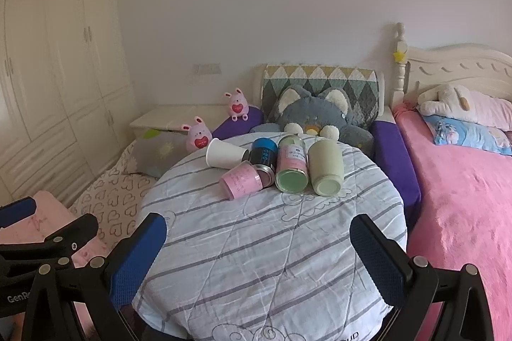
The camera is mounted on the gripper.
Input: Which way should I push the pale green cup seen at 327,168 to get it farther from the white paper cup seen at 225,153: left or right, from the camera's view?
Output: Right
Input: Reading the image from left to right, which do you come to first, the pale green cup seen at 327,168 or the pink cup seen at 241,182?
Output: The pink cup
